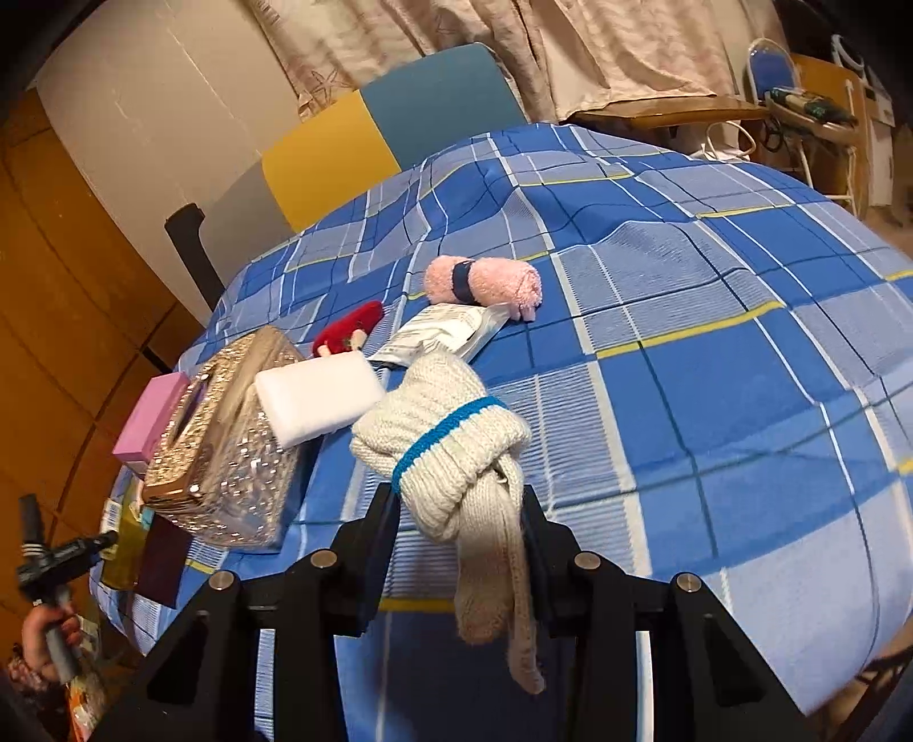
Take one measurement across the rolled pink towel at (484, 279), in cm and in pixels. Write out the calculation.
Actual span ≈ 4.2 cm
Edges: (479, 306), (489, 257)
Apparent span = sqrt((489 - 479)^2 + (306 - 257)^2) = 50 px
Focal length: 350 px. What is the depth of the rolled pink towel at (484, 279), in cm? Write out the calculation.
Distance from the camera = focal length * actual span / apparent span = 350 * 4.2 / 50 = 29.4 cm
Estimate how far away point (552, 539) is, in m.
0.083
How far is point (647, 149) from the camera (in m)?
0.447
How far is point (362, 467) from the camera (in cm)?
24.3
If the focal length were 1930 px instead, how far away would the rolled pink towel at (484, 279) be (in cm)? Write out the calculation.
Distance from the camera = focal length * actual span / apparent span = 1930 * 4.2 / 50 = 162.1 cm
